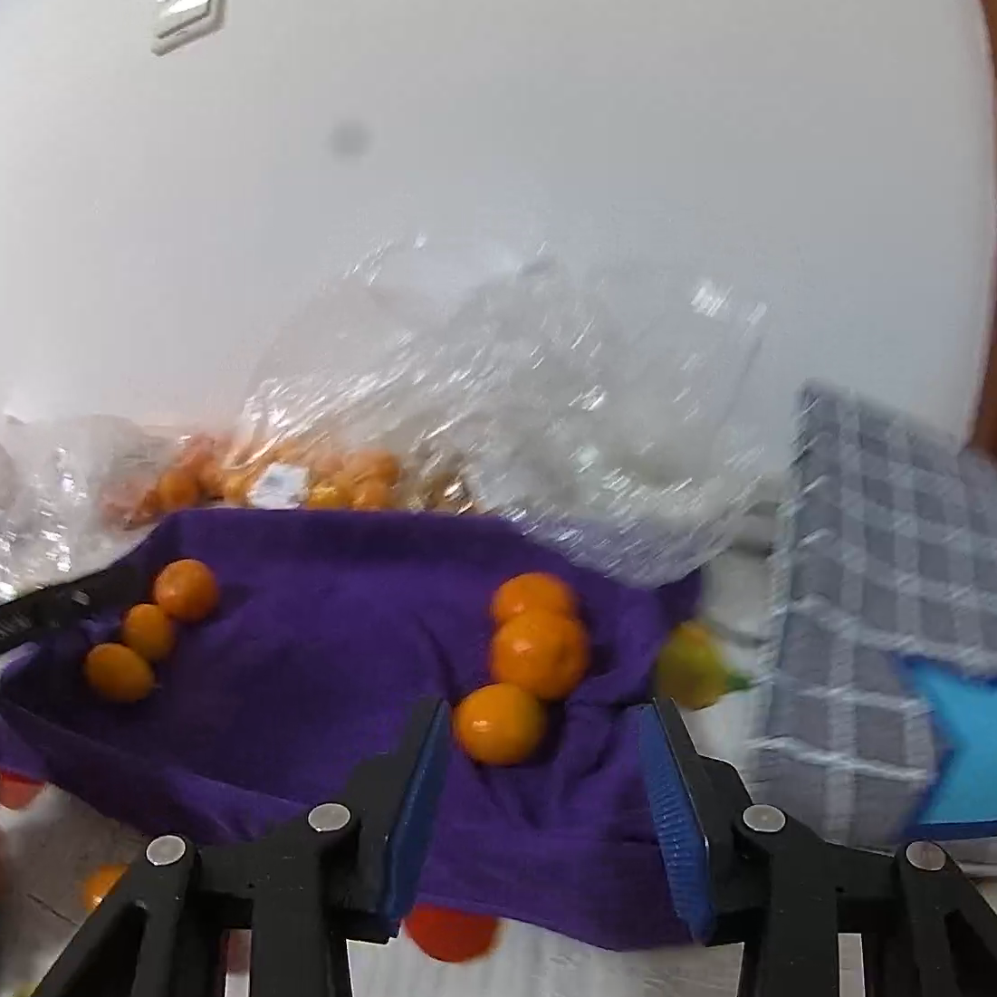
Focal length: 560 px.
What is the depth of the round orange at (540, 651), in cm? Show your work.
Real span: about 4.2 cm
Edges: (496, 632), (585, 671)
Span in the image = sqrt((585 - 496)^2 + (671 - 632)^2) = 97 px
Depth = focal length * real span / span in the image = 560 * 4.2 / 97 = 24.2 cm
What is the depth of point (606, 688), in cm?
23.5
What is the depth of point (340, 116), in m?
0.335
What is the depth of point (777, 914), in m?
0.056
